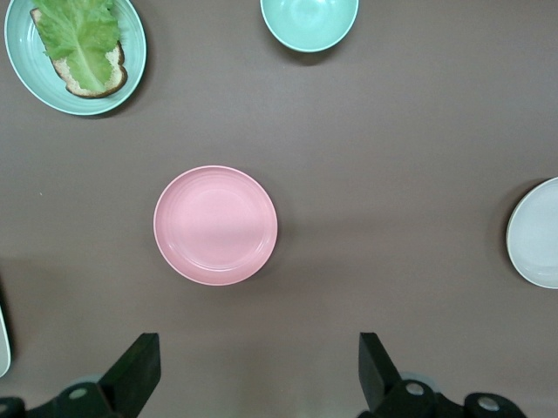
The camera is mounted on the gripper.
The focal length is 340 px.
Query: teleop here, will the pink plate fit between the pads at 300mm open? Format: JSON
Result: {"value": true}
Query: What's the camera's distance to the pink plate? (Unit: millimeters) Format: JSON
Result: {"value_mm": 560}
